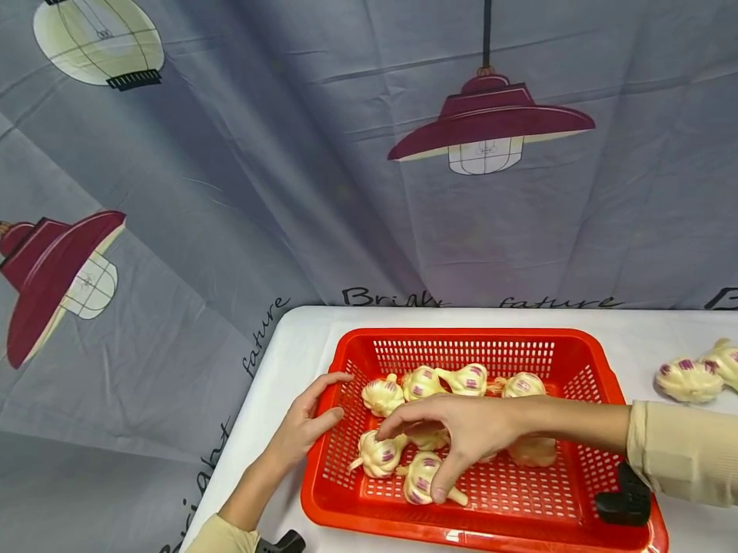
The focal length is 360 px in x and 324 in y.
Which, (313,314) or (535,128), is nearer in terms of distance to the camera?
(535,128)

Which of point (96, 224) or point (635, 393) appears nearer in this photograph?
point (96, 224)

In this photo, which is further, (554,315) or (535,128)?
(554,315)

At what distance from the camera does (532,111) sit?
355 millimetres

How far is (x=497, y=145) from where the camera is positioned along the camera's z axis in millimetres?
386

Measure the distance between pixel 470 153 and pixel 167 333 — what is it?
17.12 inches

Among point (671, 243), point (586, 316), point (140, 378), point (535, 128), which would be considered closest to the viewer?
point (535, 128)

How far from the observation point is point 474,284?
1.956 feet

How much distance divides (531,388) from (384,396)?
19.6 centimetres

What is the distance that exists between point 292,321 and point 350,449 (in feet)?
1.042

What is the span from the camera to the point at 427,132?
1.259ft

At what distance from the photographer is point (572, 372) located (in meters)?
0.488

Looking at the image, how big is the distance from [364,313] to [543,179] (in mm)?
401

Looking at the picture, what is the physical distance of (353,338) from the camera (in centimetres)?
54.0

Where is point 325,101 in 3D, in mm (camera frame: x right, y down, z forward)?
(-44, -194, 363)

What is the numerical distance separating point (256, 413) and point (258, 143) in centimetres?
45.8

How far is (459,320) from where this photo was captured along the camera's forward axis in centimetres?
59.9

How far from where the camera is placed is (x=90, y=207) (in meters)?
0.375

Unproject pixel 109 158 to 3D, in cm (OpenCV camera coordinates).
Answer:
(-28.7, -14.5, 40.6)

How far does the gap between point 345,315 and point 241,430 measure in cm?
27.6

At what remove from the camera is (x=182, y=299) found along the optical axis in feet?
1.631

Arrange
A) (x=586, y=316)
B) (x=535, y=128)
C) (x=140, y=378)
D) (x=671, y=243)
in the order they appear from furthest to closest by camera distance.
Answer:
(x=586, y=316), (x=671, y=243), (x=140, y=378), (x=535, y=128)

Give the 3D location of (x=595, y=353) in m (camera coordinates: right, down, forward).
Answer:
(0.276, 0.104, 0.441)
